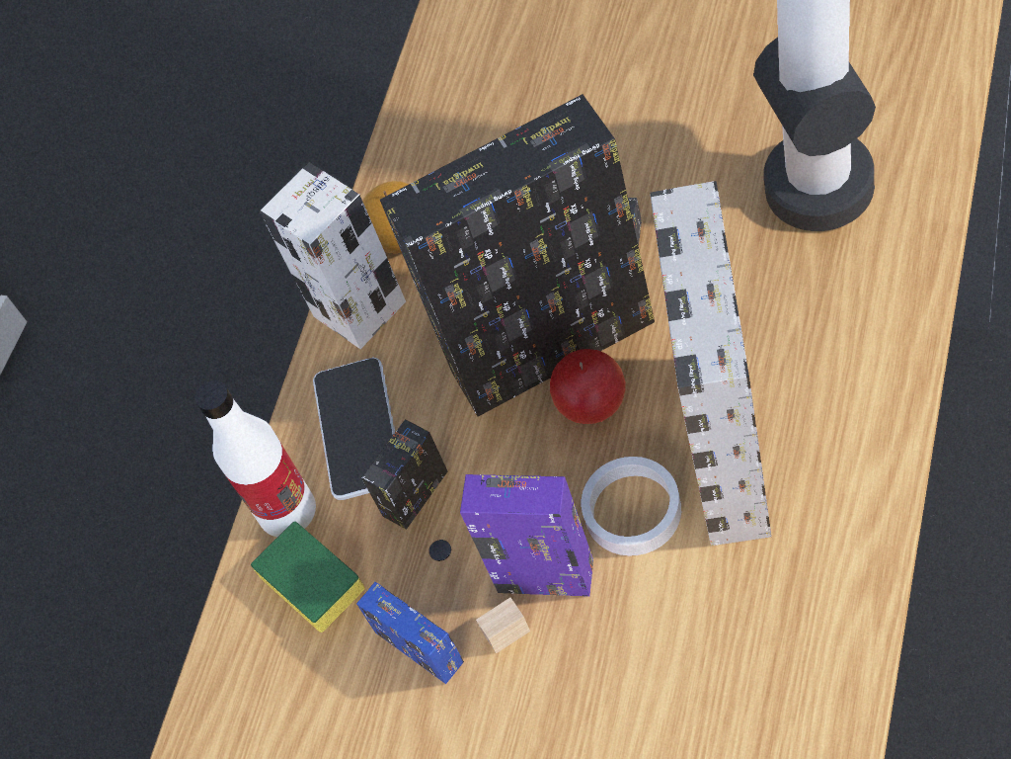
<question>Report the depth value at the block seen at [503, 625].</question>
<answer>5.3 feet</answer>
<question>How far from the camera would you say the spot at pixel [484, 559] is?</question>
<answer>5.3 feet</answer>
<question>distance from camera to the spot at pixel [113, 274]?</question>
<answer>10.0 feet</answer>
